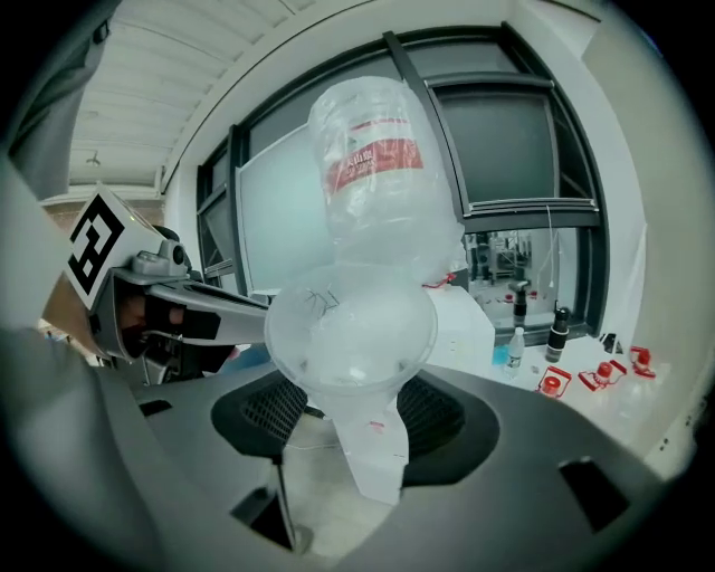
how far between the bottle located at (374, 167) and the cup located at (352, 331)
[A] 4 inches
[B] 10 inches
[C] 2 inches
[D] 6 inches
B
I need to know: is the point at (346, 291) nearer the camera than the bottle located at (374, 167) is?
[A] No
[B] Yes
B
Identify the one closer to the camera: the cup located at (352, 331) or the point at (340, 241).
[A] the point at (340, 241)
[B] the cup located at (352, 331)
B
